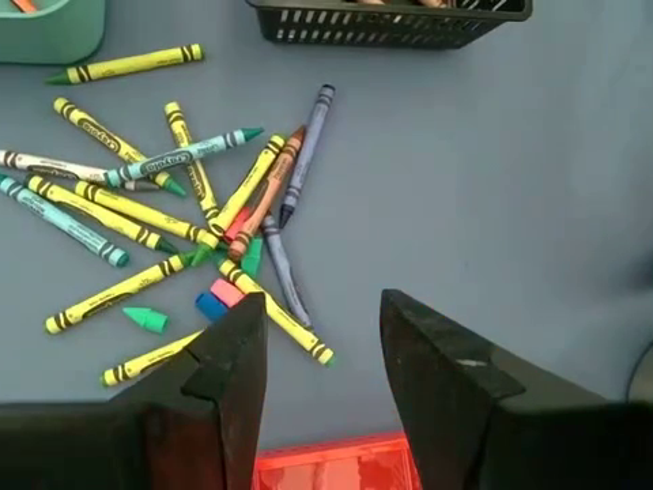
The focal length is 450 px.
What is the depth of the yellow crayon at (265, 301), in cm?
24.2
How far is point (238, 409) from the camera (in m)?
0.072
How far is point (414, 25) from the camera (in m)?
0.244
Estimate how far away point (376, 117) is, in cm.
27.5
